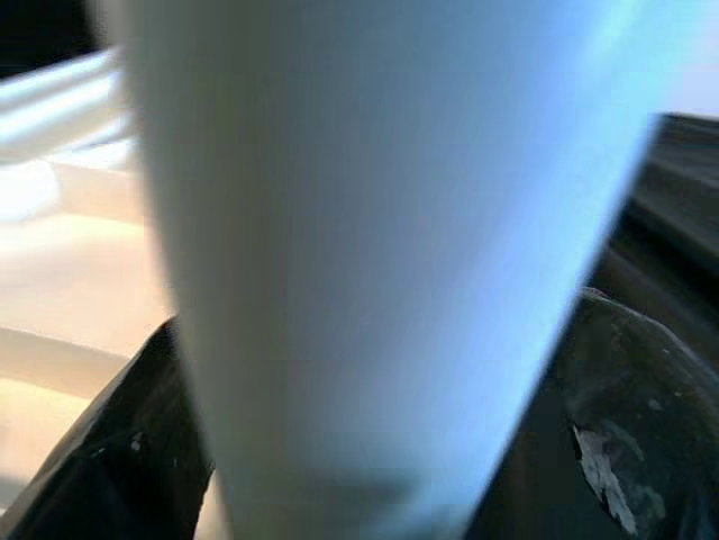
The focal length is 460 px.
Input: Where along the depth axis is the surface at (307, 70), counting from the camera? A rough figure will do. Answer in a sentence.
Output: Relative to the camera, the surface at (307, 70) sits at a depth of 6 cm.
Input: Where along the depth axis is the surface at (225, 119), counting from the camera? A rough figure will do. Answer in a sentence.
Output: Relative to the camera, the surface at (225, 119) sits at a depth of 6 cm.
Input: Where along the depth axis is the surface at (700, 398), counting from the camera? A rough figure will do. Answer in a sentence.
Output: Relative to the camera, the surface at (700, 398) sits at a depth of 6 cm.
Input: Where along the depth axis is the surface at (292, 140), counting from the camera? A rough figure will do. Answer in a sentence.
Output: Relative to the camera, the surface at (292, 140) sits at a depth of 6 cm.
Input: Where along the depth axis is the surface at (244, 66), counting from the camera? A rough figure will do. Answer in a sentence.
Output: Relative to the camera, the surface at (244, 66) sits at a depth of 6 cm.
